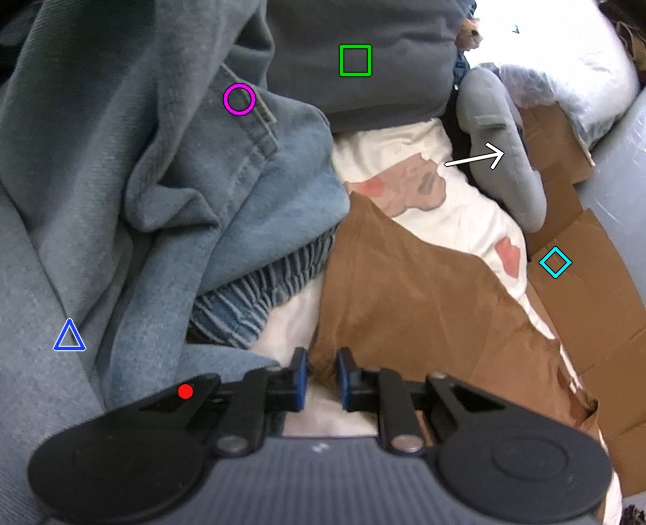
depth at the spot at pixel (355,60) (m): 0.25
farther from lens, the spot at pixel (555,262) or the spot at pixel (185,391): spot at pixel (555,262)
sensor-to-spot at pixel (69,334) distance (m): 0.07
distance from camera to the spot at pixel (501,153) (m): 0.32
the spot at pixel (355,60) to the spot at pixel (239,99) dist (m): 0.21
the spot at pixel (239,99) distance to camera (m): 0.11
